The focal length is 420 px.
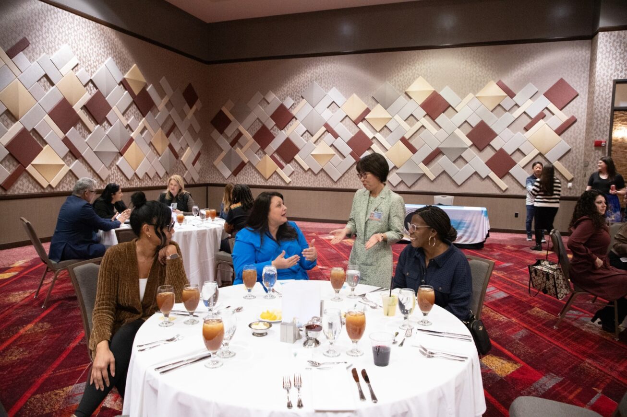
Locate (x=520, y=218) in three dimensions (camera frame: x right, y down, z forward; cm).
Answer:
(384, 19, 786)

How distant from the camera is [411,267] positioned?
221 centimetres

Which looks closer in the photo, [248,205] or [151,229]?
[151,229]

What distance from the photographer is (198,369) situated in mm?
1248

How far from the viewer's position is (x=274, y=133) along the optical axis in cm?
908

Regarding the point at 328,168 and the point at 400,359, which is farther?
the point at 328,168

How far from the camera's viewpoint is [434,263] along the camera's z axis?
6.91ft

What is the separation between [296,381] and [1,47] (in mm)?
6415

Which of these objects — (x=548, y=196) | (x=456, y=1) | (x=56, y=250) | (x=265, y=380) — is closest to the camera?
(x=265, y=380)

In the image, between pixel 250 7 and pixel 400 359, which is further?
pixel 250 7

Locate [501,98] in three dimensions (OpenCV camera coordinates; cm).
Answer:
(346, -203, 779)

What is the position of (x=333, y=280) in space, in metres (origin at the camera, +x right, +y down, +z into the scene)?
(0.09, 0.32, 1.89)

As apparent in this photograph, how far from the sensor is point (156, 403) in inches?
48.0

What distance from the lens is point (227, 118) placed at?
30.9 ft

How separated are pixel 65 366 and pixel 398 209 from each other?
2.30m

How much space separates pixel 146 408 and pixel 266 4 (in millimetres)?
8450

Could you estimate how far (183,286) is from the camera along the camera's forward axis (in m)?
2.03

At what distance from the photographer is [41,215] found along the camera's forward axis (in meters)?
6.19

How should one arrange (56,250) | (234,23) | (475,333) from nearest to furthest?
(475,333)
(56,250)
(234,23)

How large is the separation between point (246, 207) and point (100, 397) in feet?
7.62

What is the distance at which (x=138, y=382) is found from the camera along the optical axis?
4.23 feet

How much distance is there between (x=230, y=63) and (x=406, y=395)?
9.31m

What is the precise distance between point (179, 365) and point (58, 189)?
6237 millimetres
